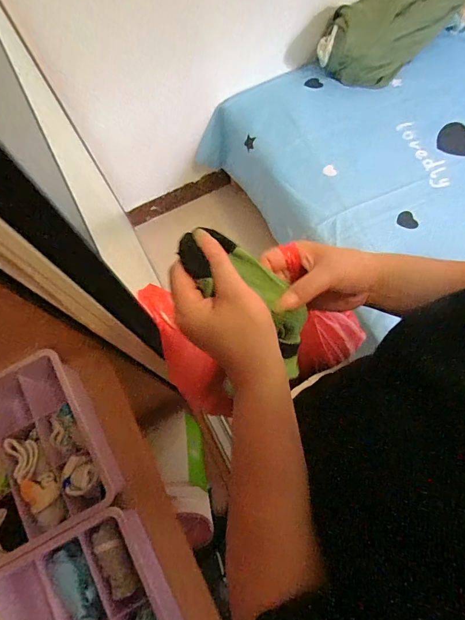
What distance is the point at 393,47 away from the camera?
1.147 m

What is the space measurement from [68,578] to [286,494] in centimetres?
37.1

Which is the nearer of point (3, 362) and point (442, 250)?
point (3, 362)

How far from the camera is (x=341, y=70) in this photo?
120.0 centimetres

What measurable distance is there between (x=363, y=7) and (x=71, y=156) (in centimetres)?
99.5

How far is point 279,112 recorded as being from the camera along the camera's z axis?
121.3 centimetres

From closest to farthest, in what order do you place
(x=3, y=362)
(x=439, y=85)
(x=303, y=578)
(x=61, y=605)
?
(x=303, y=578) → (x=61, y=605) → (x=3, y=362) → (x=439, y=85)

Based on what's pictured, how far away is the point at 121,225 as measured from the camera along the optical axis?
141.1 cm

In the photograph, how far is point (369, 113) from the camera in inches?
45.83

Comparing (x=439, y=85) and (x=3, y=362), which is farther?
(x=439, y=85)

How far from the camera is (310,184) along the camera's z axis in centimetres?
110.8

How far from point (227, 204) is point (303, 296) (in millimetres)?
1483

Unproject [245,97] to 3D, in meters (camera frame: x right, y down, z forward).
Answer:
(0.055, -0.676, 1.229)

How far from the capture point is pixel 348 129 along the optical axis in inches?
44.95

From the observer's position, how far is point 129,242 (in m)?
1.426

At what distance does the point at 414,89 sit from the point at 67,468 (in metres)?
1.438

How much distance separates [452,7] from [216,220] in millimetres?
1086

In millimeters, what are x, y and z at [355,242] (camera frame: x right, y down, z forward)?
(378, -194, 1057)

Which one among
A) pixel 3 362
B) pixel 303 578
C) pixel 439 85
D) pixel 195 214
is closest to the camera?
pixel 303 578

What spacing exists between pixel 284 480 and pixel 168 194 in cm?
149.0

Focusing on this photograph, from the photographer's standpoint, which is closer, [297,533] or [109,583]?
[297,533]

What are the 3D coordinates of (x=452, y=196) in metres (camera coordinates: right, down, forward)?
(0.672, -0.333, 1.055)

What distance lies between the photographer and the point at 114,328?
1.685 ft
